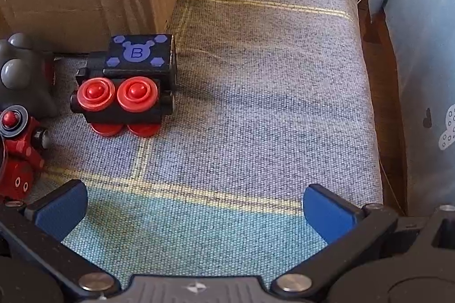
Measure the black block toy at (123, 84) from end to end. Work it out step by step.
Real size ≈ 4.9 cm
Opposite edges: (78, 84), (175, 86)
Apparent size = √((175 - 78)² + (86 - 84)²) = 97 px
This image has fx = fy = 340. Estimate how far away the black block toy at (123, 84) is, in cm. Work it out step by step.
Distance = focal length × real size / apparent size = 340 × 4.9 / 97 = 17.2 cm
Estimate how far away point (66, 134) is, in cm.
17.6
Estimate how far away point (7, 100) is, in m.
0.159
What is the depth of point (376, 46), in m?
0.859
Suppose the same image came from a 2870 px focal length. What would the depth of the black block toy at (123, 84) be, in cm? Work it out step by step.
Distance = focal length × real size / apparent size = 2870 × 4.9 / 97 = 145.0 cm
